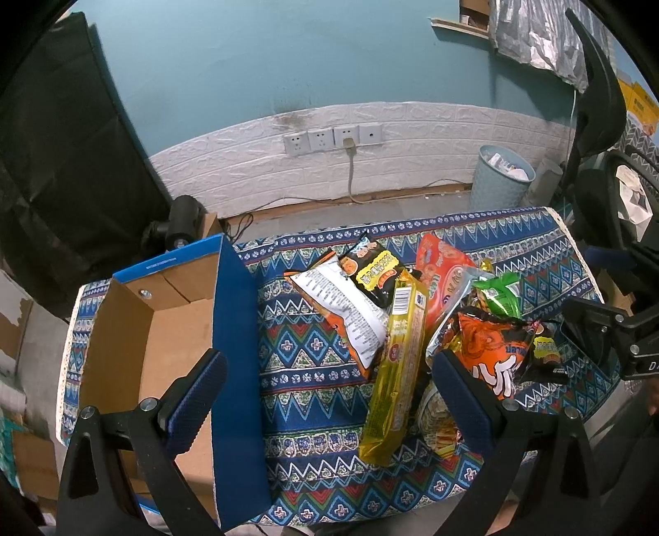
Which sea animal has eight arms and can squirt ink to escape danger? An octopus
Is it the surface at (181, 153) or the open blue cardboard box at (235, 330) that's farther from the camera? The surface at (181, 153).
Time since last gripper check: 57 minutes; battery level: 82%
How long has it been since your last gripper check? It has been 57 minutes since my last gripper check.
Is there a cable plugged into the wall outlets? Yes, one is plugged in.
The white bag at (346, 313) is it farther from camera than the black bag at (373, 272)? No.
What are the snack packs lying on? A patterned blue tablecloth
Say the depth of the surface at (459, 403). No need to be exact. 75 mm.
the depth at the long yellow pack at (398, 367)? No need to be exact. 239 mm.
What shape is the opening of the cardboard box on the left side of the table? Rectangular
